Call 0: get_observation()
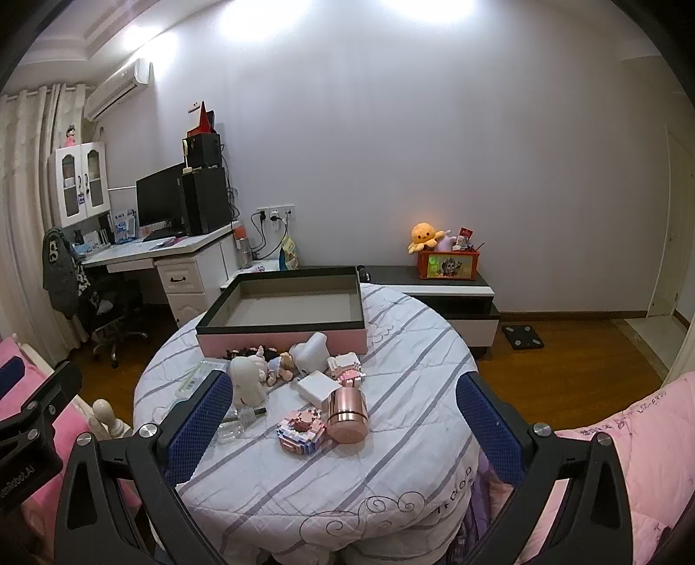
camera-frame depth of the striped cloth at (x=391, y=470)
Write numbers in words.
Twenty-three centimetres.
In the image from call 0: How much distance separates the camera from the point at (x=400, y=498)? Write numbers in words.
Twenty centimetres.
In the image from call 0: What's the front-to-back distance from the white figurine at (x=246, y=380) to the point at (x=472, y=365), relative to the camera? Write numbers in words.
Seven centimetres.
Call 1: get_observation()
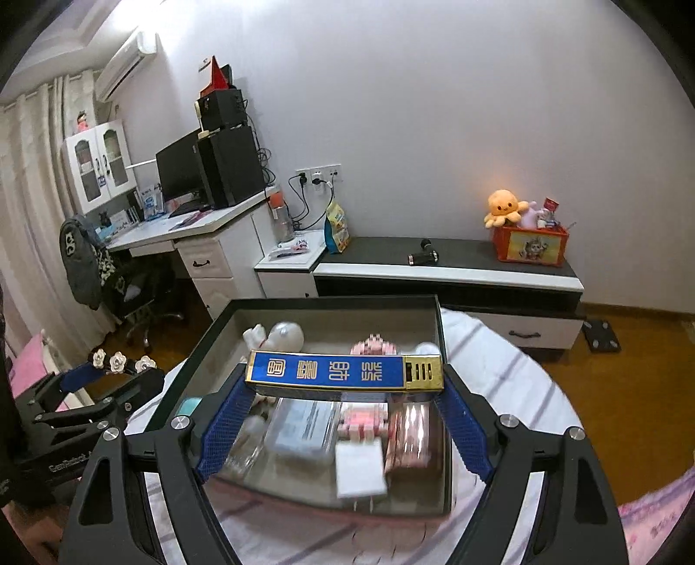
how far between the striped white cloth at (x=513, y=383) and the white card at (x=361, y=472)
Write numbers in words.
Nineteen centimetres.
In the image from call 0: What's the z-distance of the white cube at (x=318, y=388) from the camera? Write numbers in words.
Thirty-three centimetres.
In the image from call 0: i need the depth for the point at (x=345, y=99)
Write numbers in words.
One hundred twenty-one centimetres.
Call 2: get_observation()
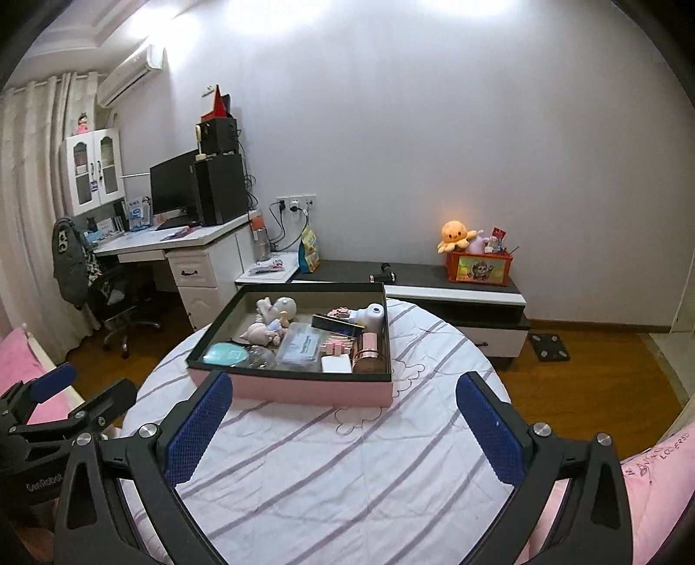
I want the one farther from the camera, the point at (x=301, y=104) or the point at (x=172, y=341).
The point at (x=172, y=341).
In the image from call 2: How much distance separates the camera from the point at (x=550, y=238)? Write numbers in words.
One hundred twenty centimetres.
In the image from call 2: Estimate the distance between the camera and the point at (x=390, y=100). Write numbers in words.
One hundred eight centimetres.
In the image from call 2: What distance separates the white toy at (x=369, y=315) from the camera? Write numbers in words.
Forty centimetres.
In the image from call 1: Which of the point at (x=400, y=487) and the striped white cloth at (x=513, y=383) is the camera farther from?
The striped white cloth at (x=513, y=383).
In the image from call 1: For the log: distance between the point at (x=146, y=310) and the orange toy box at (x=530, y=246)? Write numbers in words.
Two hundred thirty-seven centimetres.
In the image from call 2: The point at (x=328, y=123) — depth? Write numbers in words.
One hundred twenty centimetres.
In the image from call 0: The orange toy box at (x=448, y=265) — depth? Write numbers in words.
One hundred thirty-five centimetres.
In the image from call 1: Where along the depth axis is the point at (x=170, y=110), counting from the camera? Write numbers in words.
One hundred nineteen centimetres.
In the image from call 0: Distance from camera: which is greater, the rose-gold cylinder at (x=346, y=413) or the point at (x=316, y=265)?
The point at (x=316, y=265).
